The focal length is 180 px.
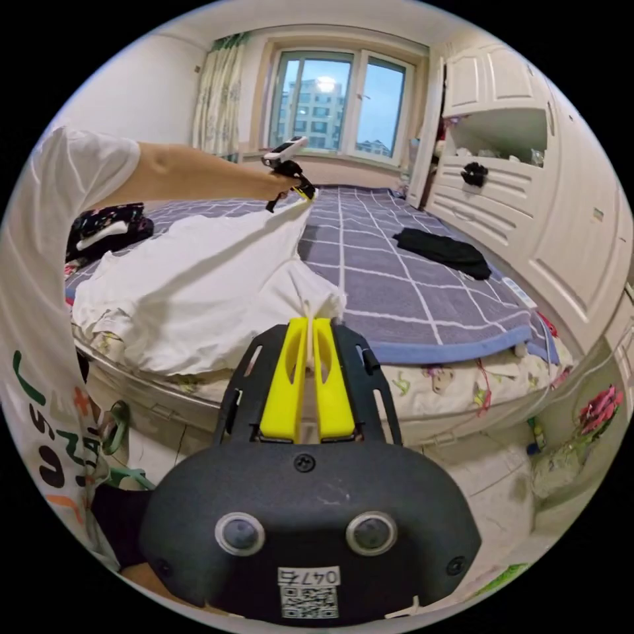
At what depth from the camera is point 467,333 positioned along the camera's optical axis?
465 mm

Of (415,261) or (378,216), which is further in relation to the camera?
(378,216)

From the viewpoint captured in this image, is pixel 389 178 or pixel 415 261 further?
pixel 389 178

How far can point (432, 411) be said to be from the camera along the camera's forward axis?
338mm

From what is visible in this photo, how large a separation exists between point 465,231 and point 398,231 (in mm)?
712

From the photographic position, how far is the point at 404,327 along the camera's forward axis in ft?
1.538

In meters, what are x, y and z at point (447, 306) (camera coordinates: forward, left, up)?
(0.564, -0.451, 0.058)

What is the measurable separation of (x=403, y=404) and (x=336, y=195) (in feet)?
8.394

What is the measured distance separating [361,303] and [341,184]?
9.597 feet

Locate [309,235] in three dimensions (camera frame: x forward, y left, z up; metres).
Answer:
(0.896, 0.054, 0.448)

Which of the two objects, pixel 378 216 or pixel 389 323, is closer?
pixel 389 323

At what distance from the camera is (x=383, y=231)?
111.0 cm

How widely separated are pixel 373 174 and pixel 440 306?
2922 mm

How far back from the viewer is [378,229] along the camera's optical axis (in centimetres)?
112.4

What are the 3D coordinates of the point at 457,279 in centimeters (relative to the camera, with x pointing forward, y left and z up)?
(72.9, -65.7, 20.7)

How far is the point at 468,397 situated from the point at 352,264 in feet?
1.946

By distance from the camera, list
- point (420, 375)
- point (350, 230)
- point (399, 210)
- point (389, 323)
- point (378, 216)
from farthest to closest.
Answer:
1. point (399, 210)
2. point (378, 216)
3. point (350, 230)
4. point (389, 323)
5. point (420, 375)

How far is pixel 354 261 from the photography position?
72.0cm

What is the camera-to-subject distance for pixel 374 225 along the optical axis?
1.188 m

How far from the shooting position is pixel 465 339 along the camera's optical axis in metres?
0.447

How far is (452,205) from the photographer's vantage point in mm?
1331

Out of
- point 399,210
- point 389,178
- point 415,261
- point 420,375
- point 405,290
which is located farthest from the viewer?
point 389,178

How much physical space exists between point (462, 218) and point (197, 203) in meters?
2.682
